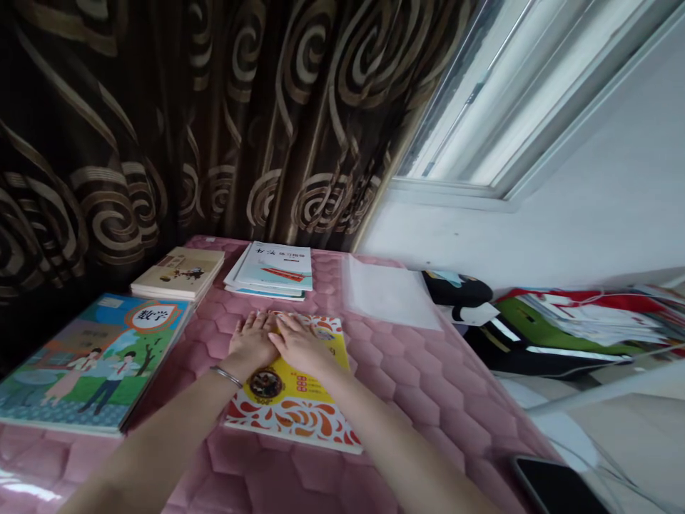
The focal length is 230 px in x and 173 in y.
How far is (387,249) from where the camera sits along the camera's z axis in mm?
1176

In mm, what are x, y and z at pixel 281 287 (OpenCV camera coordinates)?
(-158, 108, 586)

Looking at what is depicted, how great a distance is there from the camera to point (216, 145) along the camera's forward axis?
614 mm

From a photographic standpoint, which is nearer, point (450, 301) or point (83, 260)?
point (83, 260)

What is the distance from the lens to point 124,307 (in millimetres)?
339

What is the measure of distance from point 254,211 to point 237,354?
1.936 ft

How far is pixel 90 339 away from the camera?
0.261 metres

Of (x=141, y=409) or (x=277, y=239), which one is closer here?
(x=141, y=409)

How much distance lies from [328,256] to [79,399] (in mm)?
752

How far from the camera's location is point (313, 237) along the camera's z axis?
2.780 feet

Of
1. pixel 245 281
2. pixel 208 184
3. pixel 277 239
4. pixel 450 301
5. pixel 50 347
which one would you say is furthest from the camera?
pixel 450 301

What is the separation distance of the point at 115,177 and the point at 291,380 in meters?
0.550

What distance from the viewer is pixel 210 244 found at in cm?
72.3

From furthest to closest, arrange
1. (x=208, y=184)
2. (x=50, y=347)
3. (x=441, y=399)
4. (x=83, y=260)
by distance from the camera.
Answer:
1. (x=208, y=184)
2. (x=441, y=399)
3. (x=83, y=260)
4. (x=50, y=347)

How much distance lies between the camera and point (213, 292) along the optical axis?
1.707 feet

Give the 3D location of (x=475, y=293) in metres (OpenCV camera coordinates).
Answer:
(0.518, 0.207, 1.215)

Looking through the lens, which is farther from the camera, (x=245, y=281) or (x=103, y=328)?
(x=245, y=281)

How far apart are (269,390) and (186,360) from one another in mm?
164

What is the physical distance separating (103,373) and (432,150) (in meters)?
1.804

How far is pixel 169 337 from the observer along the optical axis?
32.4 cm

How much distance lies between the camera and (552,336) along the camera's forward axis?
4.635ft

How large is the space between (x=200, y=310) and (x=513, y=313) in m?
1.552

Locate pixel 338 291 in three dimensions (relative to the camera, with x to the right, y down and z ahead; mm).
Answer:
(-14, 123, 651)
